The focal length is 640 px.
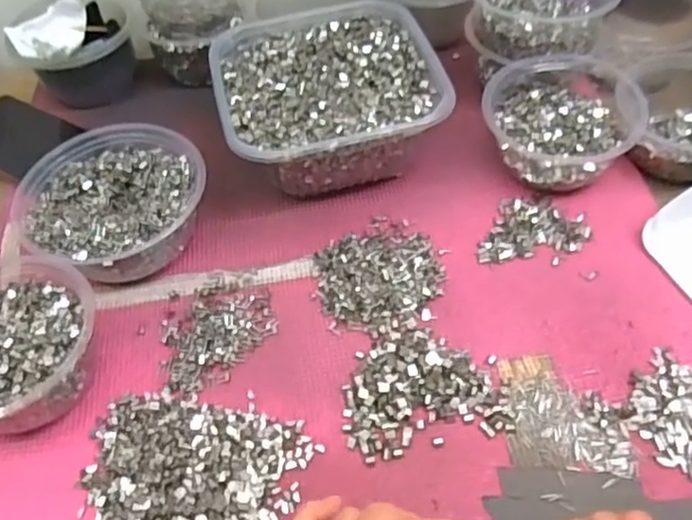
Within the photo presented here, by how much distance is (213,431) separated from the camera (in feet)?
1.303

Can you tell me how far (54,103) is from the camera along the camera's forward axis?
62.8cm

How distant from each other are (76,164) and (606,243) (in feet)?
1.337

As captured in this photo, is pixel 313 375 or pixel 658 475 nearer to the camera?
pixel 658 475

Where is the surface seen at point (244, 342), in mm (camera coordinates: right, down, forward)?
(-70, 57, 442)

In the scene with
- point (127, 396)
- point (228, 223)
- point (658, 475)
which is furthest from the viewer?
point (228, 223)

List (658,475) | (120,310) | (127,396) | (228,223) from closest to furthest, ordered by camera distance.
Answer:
(658,475) → (127,396) → (120,310) → (228,223)

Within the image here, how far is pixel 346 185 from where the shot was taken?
51.0 cm

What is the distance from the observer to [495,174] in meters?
0.521

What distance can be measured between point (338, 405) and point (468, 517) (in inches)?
4.01

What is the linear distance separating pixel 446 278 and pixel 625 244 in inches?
5.32

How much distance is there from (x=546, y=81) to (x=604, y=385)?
26.3cm

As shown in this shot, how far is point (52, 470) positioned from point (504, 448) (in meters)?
0.277

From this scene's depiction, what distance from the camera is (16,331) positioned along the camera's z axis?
15.58 inches

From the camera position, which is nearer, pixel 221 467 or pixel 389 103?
pixel 221 467

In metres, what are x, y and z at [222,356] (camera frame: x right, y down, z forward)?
(-0.084, 0.066, 0.436)

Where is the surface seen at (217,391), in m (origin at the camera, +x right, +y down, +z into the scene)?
(-0.085, 0.086, 0.421)

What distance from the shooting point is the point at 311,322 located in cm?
44.9

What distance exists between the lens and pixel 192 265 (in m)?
0.487

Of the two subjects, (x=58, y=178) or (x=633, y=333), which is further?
(x=58, y=178)

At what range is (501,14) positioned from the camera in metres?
0.520

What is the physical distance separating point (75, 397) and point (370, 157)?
26.3 cm

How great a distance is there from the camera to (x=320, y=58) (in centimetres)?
54.2
